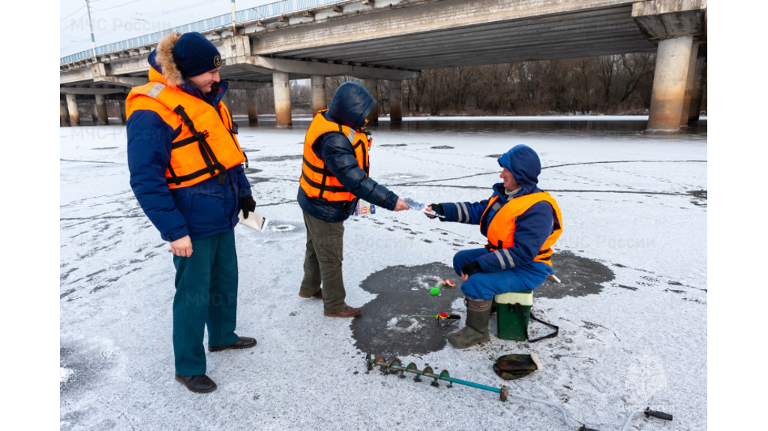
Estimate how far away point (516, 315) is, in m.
2.71
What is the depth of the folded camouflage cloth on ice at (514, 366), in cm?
239.1
